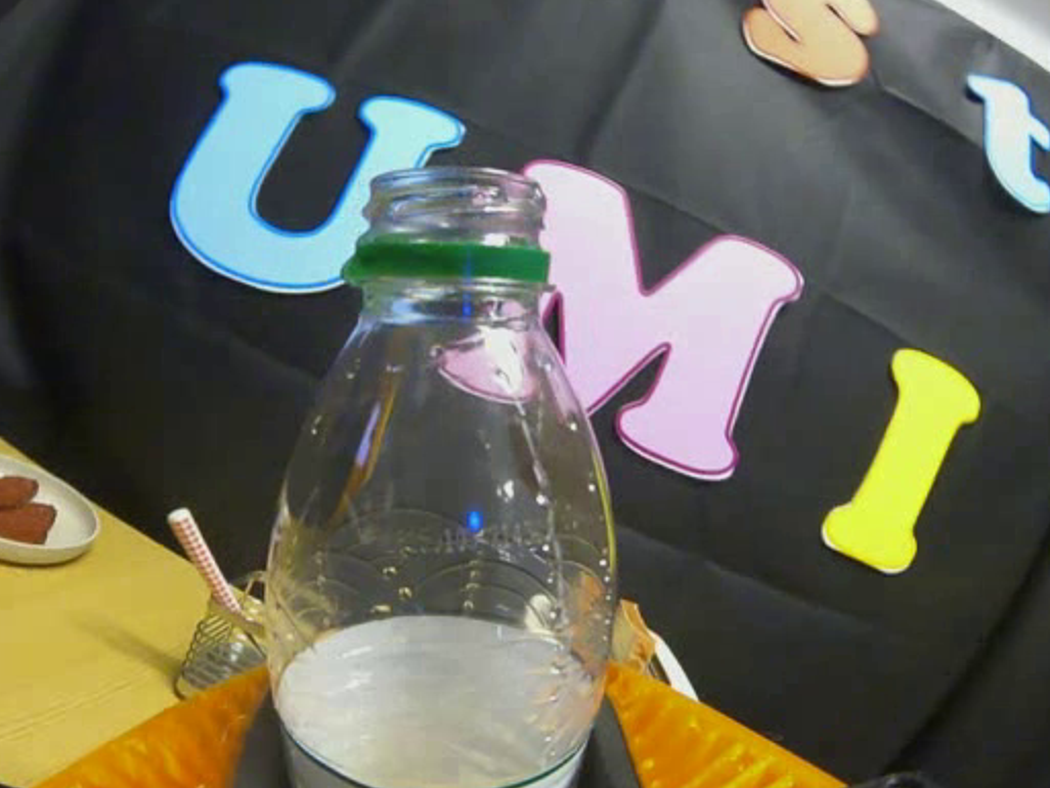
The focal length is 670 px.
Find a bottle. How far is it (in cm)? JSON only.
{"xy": [439, 572], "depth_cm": 9.3}
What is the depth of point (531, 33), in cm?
73.6
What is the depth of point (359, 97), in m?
0.736
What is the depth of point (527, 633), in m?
0.094
